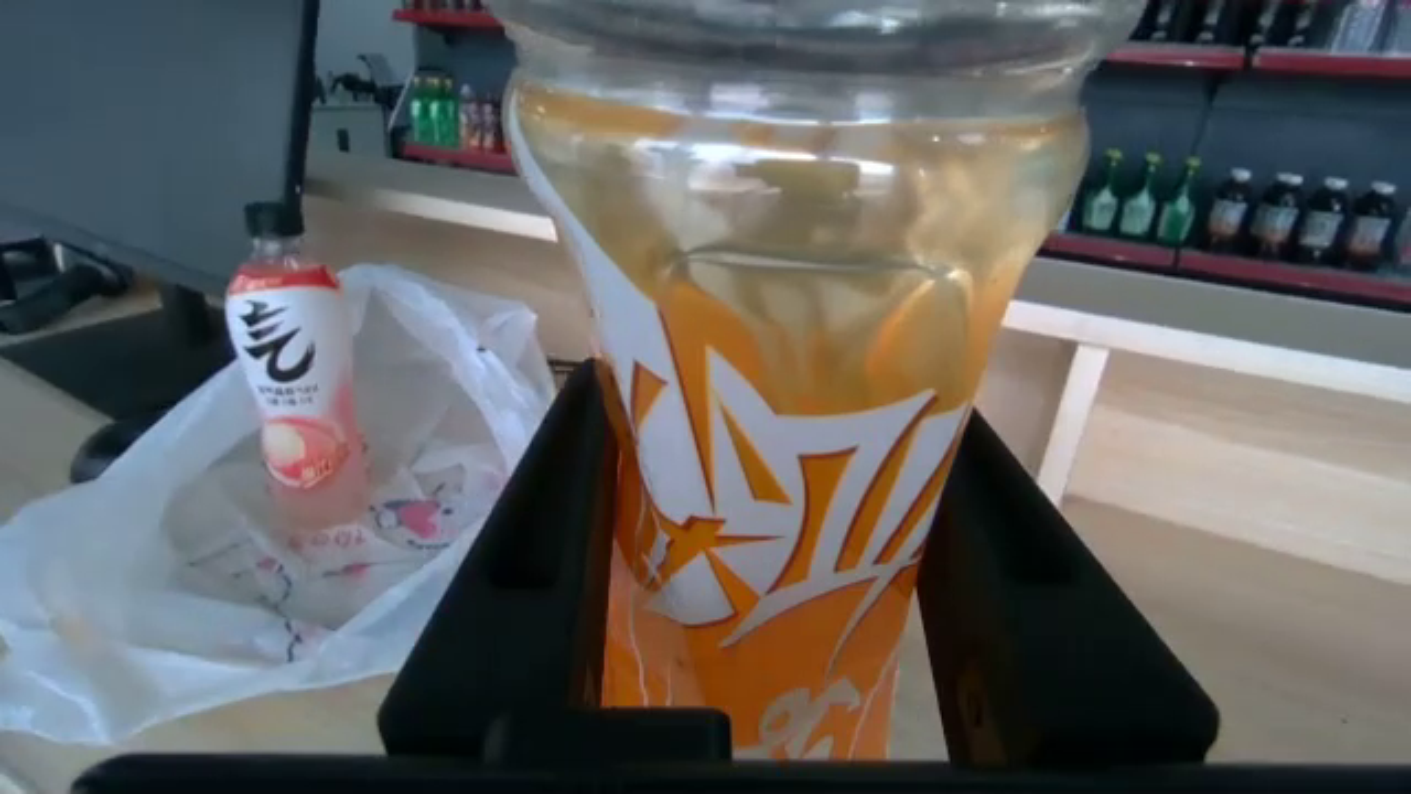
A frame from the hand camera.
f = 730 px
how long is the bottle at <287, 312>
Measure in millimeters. 205
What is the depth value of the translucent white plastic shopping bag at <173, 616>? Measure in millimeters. 379
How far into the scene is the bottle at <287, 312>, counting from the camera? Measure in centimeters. 42
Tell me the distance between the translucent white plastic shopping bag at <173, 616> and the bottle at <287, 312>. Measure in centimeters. 17
